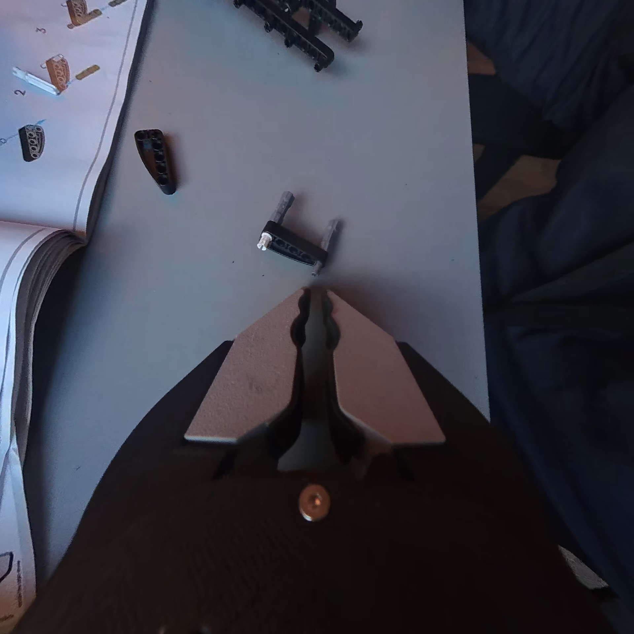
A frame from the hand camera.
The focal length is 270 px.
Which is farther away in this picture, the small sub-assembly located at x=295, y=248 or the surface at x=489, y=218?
surface at x=489, y=218
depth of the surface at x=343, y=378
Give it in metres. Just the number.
0.081
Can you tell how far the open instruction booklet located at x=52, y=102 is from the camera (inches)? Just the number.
6.2
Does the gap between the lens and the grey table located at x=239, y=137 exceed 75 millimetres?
yes
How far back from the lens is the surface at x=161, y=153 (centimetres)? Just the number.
15.4
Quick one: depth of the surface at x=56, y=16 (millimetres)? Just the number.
172
